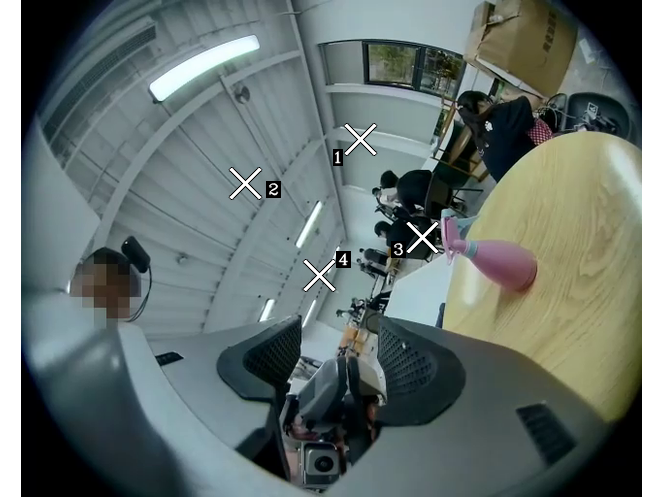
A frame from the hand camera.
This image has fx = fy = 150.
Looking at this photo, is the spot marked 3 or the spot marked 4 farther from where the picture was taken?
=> spot marked 4
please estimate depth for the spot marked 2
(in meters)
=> 1.66
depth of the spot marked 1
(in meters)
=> 2.42
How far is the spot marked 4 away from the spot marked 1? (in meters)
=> 3.48
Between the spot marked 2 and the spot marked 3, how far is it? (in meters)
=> 2.28
